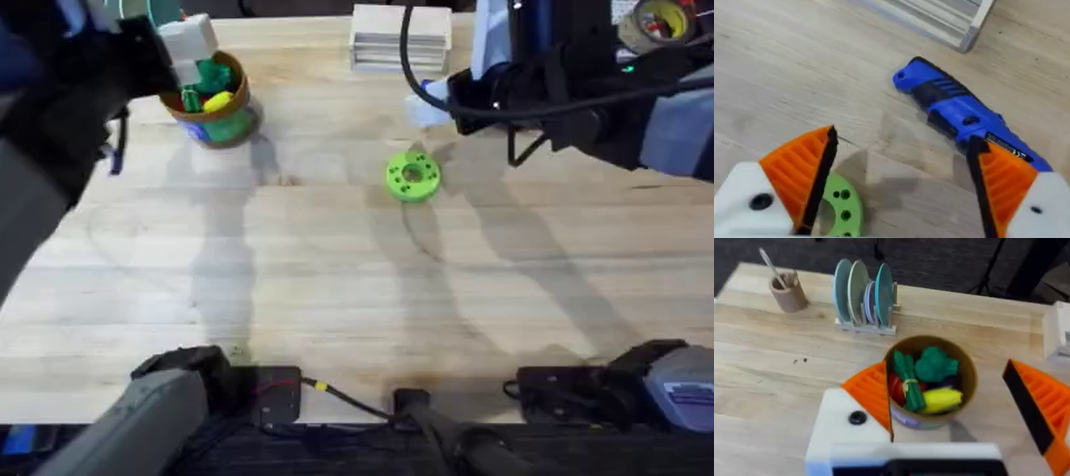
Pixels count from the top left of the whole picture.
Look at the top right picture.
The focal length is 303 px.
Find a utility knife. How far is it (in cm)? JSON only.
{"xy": [960, 110], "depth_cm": 29.7}
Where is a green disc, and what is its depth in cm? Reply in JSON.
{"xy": [839, 211], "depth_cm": 28.2}
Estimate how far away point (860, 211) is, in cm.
28.6
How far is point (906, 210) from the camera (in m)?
0.306
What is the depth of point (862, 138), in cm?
32.1
